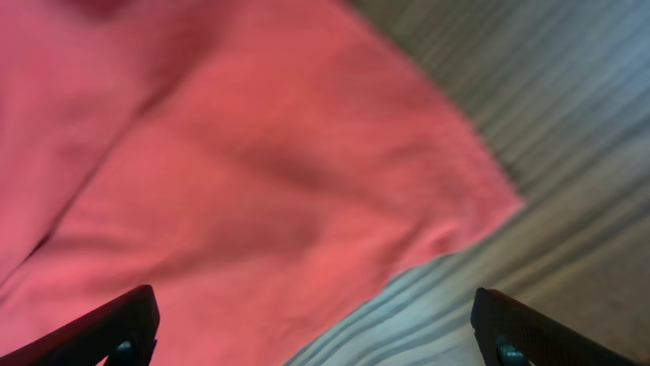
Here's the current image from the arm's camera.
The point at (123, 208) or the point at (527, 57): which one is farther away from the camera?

point at (123, 208)

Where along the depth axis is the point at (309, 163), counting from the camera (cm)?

16.8

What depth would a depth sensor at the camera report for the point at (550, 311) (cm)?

17.6

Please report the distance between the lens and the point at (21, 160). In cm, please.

19.9

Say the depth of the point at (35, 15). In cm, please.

16.4

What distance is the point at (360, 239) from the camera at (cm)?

18.0

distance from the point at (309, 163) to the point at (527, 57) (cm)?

10.6

